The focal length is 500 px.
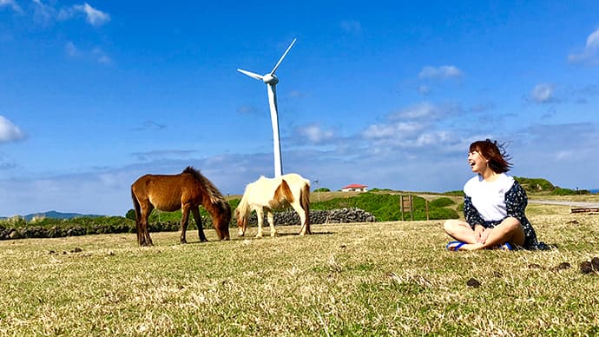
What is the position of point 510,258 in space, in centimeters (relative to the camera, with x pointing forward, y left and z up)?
(658, -276, -117)

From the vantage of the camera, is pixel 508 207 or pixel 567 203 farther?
pixel 567 203

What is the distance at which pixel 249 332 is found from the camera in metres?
3.83

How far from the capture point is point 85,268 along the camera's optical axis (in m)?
9.38

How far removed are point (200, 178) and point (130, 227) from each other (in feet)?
41.6

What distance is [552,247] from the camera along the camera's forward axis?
7.56 m

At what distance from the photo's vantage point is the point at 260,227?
58.6ft

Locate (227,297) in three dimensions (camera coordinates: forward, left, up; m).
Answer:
(5.20, 0.75, -1.33)

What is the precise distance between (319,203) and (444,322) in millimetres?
38226

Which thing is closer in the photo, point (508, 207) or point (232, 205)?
point (508, 207)

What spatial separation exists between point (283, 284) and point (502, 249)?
3549 mm

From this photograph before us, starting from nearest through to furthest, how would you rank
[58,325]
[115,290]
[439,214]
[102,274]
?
[58,325] < [115,290] < [102,274] < [439,214]

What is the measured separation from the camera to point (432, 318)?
3803 mm

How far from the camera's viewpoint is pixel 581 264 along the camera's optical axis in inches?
216

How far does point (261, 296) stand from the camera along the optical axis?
5113 millimetres

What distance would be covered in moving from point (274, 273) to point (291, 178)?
34.3 feet

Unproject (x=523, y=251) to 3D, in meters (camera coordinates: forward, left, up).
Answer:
(7.13, -3.18, -1.17)

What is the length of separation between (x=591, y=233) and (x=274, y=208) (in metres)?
10.3

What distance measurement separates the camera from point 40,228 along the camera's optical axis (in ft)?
83.1

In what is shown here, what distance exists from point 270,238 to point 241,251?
16.6 ft

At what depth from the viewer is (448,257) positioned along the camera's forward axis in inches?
281

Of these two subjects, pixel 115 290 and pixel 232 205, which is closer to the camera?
pixel 115 290

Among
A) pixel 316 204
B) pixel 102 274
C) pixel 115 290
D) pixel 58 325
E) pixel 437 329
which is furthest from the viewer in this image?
pixel 316 204
